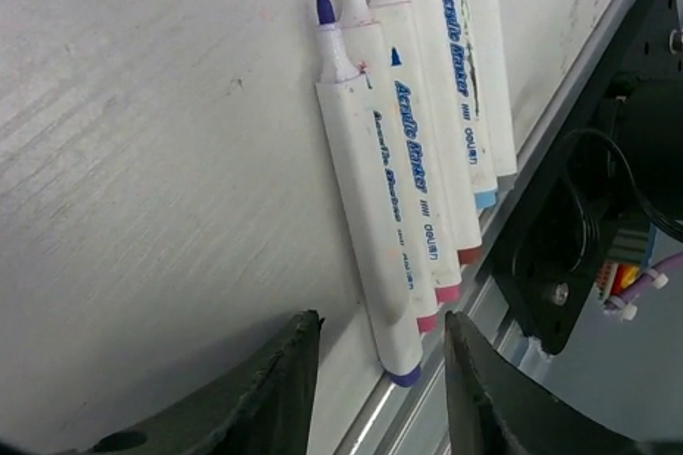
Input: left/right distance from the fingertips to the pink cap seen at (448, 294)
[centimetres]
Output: 1.7 cm right
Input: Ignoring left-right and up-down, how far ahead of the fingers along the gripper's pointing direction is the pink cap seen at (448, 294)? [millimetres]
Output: About 26 mm
